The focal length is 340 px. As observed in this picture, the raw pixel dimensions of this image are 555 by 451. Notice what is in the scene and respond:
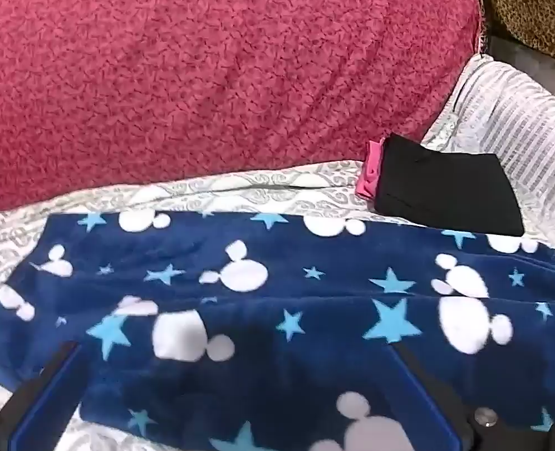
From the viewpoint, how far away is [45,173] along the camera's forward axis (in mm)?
503

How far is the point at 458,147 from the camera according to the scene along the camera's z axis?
2.135 ft

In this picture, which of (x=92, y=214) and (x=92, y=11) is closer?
(x=92, y=11)

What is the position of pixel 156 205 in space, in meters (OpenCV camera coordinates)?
(-0.206, -0.037, 0.561)

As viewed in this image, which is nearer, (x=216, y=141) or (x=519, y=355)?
(x=519, y=355)

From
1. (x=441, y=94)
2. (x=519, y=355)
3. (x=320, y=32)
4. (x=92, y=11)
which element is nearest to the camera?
(x=519, y=355)

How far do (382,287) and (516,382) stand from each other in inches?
7.90

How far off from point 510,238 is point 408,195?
7.27 inches

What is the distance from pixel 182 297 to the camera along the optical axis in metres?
0.41

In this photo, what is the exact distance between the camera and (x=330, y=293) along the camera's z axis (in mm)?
399

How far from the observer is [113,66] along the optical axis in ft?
1.52

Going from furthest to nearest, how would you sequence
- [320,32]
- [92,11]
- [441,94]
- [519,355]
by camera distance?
[441,94] → [320,32] → [92,11] → [519,355]

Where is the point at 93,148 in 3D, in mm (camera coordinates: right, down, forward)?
(-311, -138, 516)

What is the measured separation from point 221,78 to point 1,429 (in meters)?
0.55

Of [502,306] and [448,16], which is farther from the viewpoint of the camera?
[448,16]

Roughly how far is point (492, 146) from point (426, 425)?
70.9 centimetres

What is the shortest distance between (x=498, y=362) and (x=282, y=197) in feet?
1.33

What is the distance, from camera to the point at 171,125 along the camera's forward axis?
1.767 ft

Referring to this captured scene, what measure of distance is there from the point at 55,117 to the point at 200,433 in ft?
1.72

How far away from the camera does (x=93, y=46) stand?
1.435 ft

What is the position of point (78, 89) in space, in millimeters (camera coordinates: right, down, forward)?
(-316, -233, 461)

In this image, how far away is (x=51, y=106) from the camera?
17.91 inches

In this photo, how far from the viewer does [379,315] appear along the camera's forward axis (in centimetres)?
32.0
